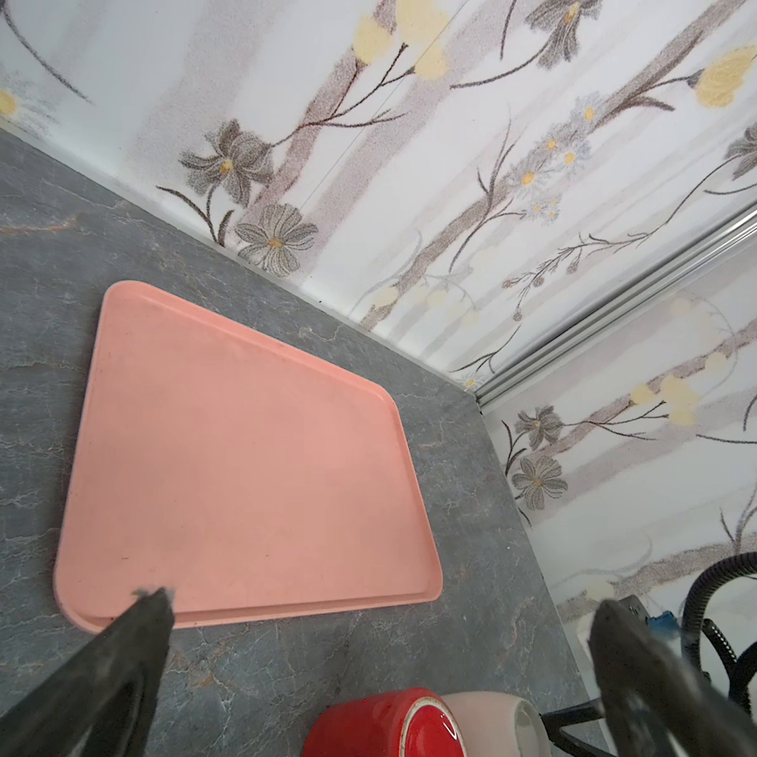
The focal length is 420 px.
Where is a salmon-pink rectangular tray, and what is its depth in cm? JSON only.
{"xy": [245, 492], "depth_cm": 36.3}
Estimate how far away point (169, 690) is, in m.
0.256
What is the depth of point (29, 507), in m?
0.251
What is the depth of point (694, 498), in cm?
68.4
